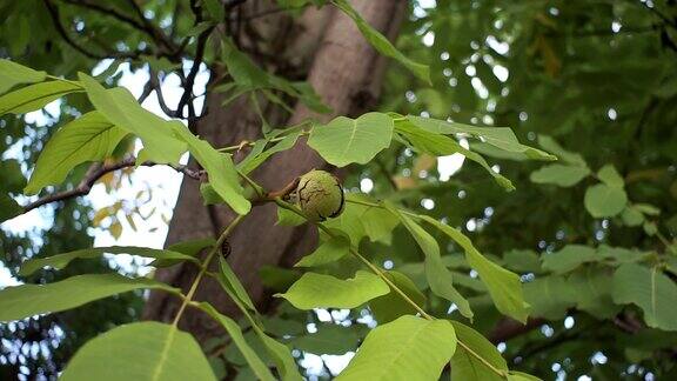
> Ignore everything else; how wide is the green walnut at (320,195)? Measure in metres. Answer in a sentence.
In reality, the green walnut at (320,195) is 0.046 m wide.
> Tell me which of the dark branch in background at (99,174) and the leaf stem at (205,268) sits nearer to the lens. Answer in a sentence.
Checking the dark branch in background at (99,174) against the leaf stem at (205,268), the one with less depth is the leaf stem.
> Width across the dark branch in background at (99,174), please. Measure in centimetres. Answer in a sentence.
The estimated width of the dark branch in background at (99,174) is 1.3 cm.
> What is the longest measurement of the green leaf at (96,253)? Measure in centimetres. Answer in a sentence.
The object referred to as the green leaf at (96,253) is roughly 15.8 cm long.
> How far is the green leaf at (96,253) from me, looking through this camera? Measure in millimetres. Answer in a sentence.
The distance between the lens and the green leaf at (96,253) is 1138 mm.
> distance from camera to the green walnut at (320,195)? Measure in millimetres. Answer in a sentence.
The green walnut at (320,195) is at a depth of 1155 mm.
